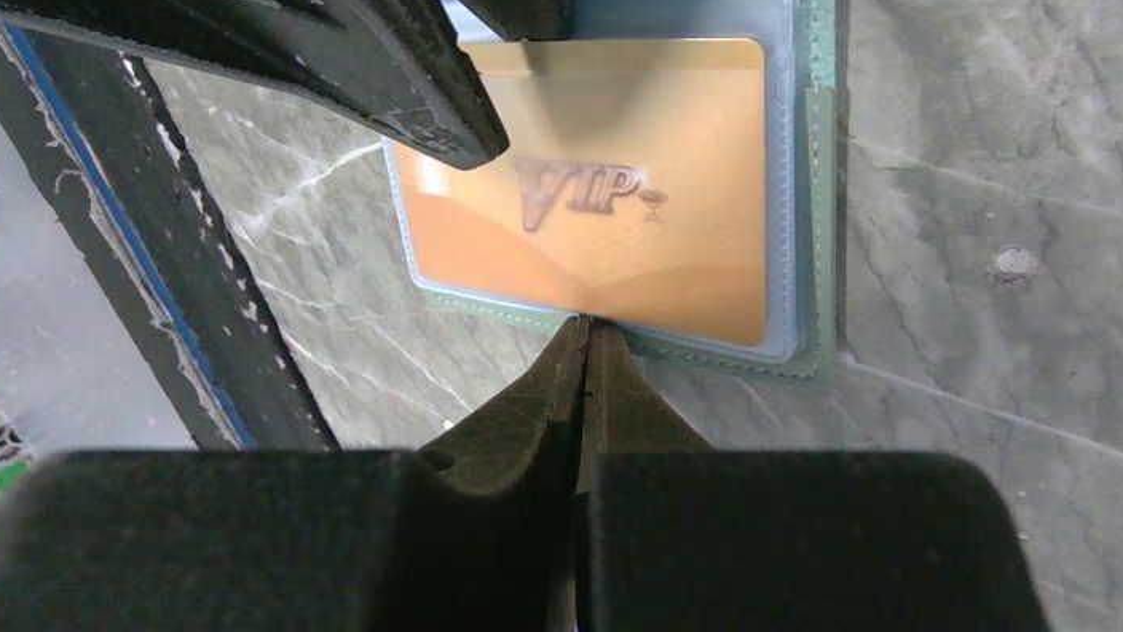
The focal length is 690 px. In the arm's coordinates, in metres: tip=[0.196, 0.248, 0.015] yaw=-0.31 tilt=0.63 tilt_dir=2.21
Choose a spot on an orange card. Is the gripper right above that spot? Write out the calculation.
Orange card: at (606, 224)
Spot straight below the gripper: (607, 316)
Offset right in the image ≈ 0.006 m
Offset up in the image ≈ 0.028 m
Image right, in the arm's axes = (cos(yaw), sin(yaw)) = (cos(-0.31), sin(-0.31)) = (0.952, -0.305)
Image up, in the arm's axes = (-sin(yaw), cos(yaw)) = (0.305, 0.952)
Move = offset right × image right + offset up × image up = 0.006 × (0.952, -0.305) + 0.028 × (0.305, 0.952) = (0.014, 0.025) m
Target = tip + move = (0.196, 0.248) + (0.014, 0.025) = (0.210, 0.273) m
Distance to move = √(0.014² + 0.025²) = 0.029 m
Lined up (within 0.02 m)? 0.029 ≥ 0.02, so no
